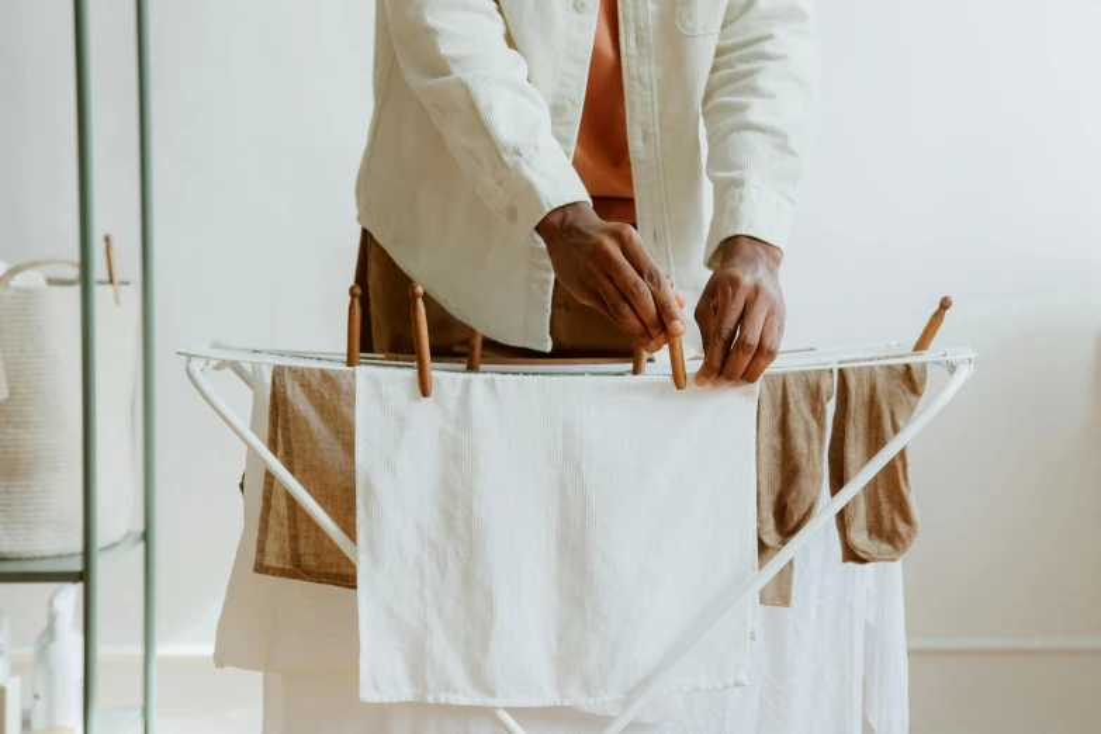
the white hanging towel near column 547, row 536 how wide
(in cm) 40
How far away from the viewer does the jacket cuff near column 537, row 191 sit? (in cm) 167
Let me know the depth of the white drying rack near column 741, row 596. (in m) 1.69
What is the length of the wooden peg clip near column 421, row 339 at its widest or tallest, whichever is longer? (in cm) 11
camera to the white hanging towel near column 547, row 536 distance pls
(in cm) 166
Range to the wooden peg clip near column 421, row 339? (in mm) 1618
